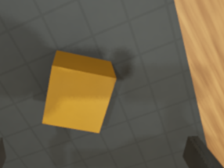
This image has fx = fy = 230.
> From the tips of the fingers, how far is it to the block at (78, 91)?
5.7 cm.
